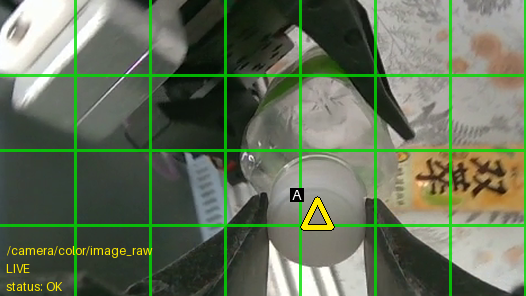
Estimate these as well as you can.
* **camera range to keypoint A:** 136 millimetres
